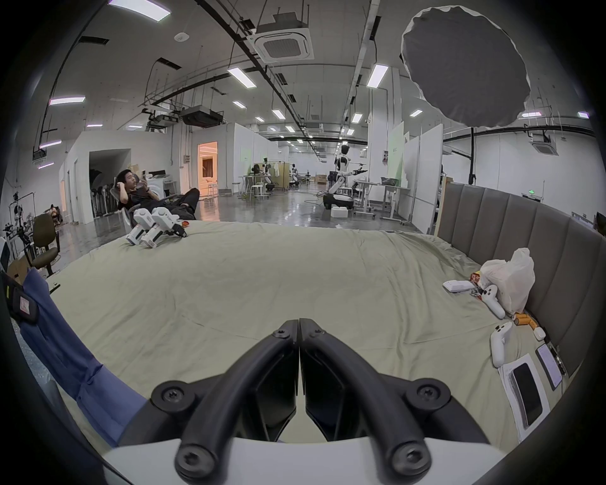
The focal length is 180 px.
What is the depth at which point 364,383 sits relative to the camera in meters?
0.048

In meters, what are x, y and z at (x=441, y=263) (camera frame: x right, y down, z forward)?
(0.554, 0.083, 0.582)

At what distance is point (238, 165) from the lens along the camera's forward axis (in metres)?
6.257

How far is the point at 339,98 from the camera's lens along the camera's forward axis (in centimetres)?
541.7

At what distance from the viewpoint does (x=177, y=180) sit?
18.872ft

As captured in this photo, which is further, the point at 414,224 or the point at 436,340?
the point at 414,224

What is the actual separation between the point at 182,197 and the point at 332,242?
1.537 metres

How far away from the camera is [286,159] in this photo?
6964 mm

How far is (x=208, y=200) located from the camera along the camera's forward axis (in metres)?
5.541

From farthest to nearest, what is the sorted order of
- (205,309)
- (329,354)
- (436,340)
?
1. (205,309)
2. (436,340)
3. (329,354)

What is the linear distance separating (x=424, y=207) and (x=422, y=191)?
33.2 cm

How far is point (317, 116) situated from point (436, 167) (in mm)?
6465

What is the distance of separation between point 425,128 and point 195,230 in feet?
26.166

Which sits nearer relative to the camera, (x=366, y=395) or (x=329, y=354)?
(x=366, y=395)

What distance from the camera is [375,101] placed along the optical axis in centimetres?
439.9

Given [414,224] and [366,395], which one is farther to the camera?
[414,224]

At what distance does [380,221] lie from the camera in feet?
10.807

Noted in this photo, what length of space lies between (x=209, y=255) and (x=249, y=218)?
112.65 inches

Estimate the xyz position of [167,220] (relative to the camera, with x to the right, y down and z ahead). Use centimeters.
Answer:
(-66.7, -11.2, 71.1)

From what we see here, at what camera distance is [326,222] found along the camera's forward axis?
3.162 m

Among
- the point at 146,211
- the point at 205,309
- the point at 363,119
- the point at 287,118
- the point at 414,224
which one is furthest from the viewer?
the point at 287,118

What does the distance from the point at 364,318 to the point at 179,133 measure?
838.3cm

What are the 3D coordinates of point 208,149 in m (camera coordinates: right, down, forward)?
(-3.897, -3.858, 6.064)
